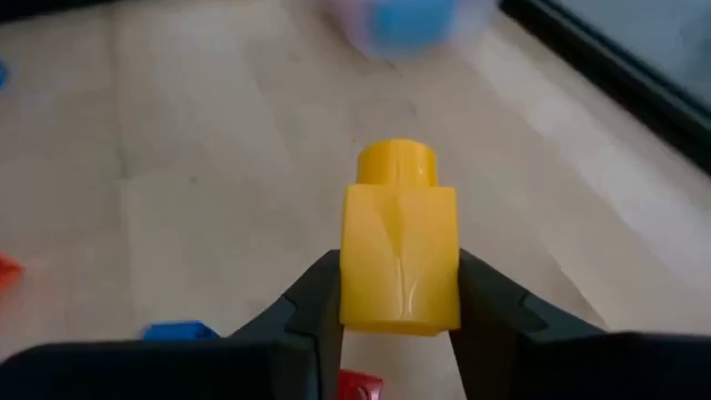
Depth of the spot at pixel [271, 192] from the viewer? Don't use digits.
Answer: Nineteen centimetres
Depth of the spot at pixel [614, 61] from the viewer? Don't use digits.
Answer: Twenty-three centimetres
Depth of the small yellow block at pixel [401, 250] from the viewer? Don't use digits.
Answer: Nine centimetres
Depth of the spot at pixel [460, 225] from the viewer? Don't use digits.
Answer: Nineteen centimetres
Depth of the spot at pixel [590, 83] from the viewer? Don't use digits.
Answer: Twenty-four centimetres
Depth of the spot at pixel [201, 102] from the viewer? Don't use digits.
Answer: Twenty-three centimetres
